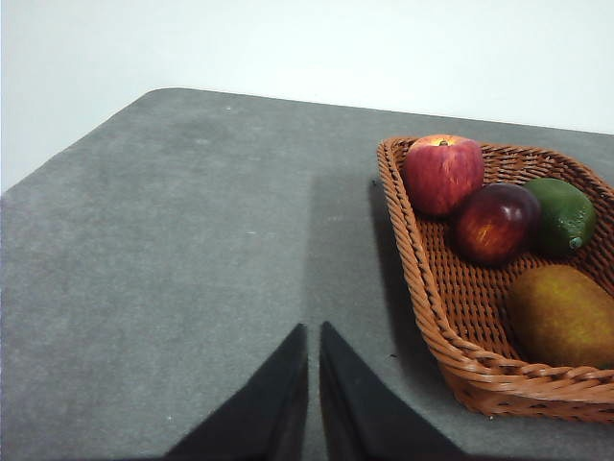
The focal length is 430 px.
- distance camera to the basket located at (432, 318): 0.218 m.
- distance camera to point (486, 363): 0.200 m.
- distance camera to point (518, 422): 0.243 m.
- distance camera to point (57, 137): 0.749 m.
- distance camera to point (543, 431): 0.239 m.
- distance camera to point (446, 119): 0.703 m.
